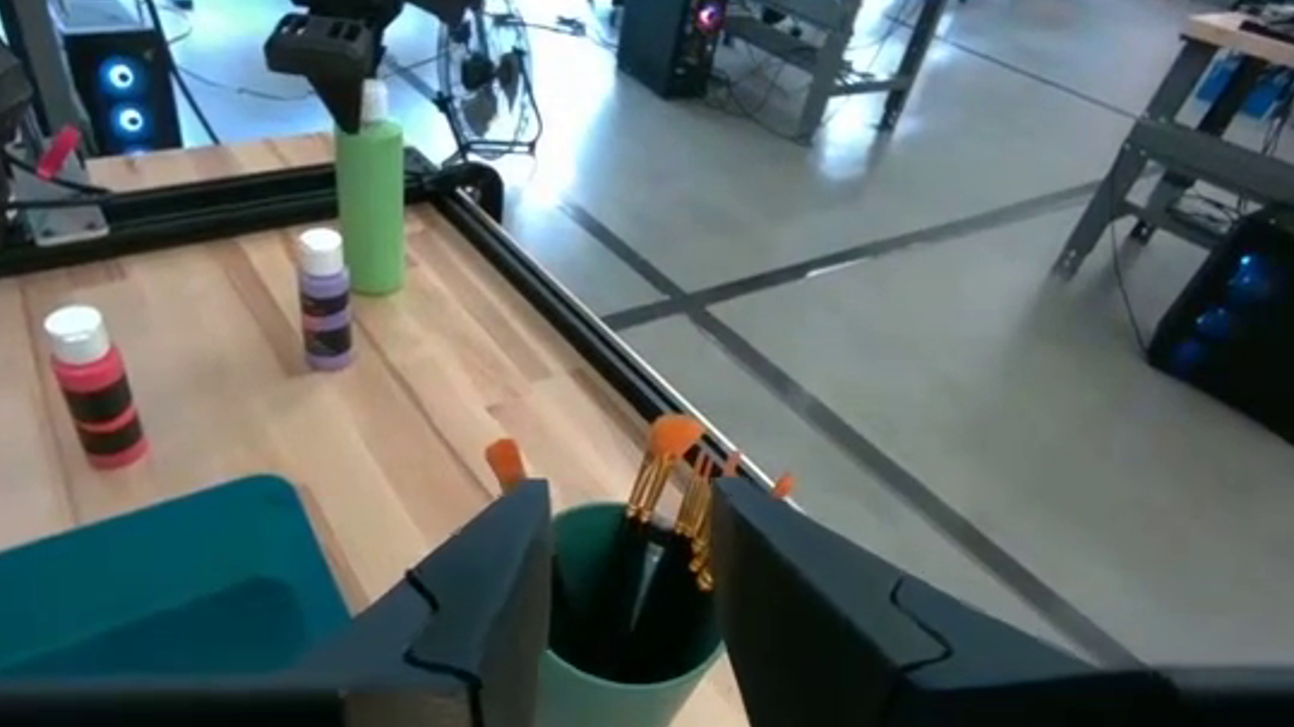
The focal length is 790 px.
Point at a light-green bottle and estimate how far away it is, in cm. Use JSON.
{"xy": [370, 149], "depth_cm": 55.7}
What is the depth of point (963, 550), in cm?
165.1
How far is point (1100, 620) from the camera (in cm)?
155.4
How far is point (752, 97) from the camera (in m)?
3.573
